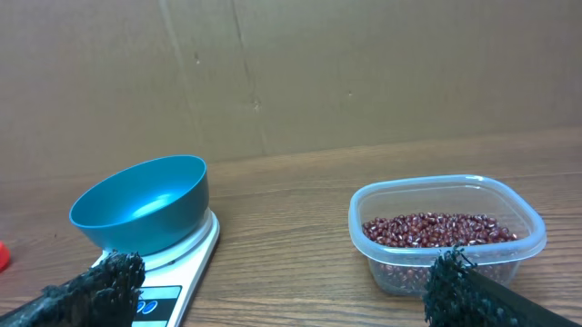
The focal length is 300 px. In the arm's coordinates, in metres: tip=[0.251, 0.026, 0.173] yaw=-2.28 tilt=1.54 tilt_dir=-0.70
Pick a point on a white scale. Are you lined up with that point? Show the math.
White scale: at (176, 264)
Spot straight below the gripper: below the picture
Offset right in the picture ~ -0.164 m
Offset up in the picture ~ 0.188 m
Picture right, in the arm's axes = (cos(yaw), sin(yaw)) = (cos(-2.28), sin(-2.28)) = (-0.651, -0.759)
Picture up, in the arm's axes = (-sin(yaw), cos(yaw)) = (0.759, -0.651)
Move = offset right * picture right + offset up * picture up = -0.164 * (-0.651, -0.759) + 0.188 * (0.759, -0.651) = (0.249, 0.002) m
Target = tip + move = (0.251, 0.026) + (0.249, 0.002) = (0.500, 0.028) m
Distance to move = sqrt(0.249**2 + 0.002**2) = 0.249 m
Lined up (within 0.02 m)? 0.249 >= 0.02, so no
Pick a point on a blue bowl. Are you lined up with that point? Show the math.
Blue bowl: at (155, 216)
Spot straight below the gripper: below the picture
Offset right in the picture ~ -0.162 m
Offset up in the picture ~ 0.185 m
Picture right, in the arm's axes = (cos(yaw), sin(yaw)) = (cos(-2.28), sin(-2.28)) = (-0.651, -0.759)
Picture up, in the arm's axes = (-sin(yaw), cos(yaw)) = (0.759, -0.651)
Move = offset right * picture right + offset up * picture up = -0.162 * (-0.651, -0.759) + 0.185 * (0.759, -0.651) = (0.246, 0.003) m
Target = tip + move = (0.251, 0.026) + (0.246, 0.003) = (0.497, 0.029) m
Distance to move = sqrt(0.246**2 + 0.003**2) = 0.246 m
Lined up (within 0.02 m)? 0.246 >= 0.02, so no
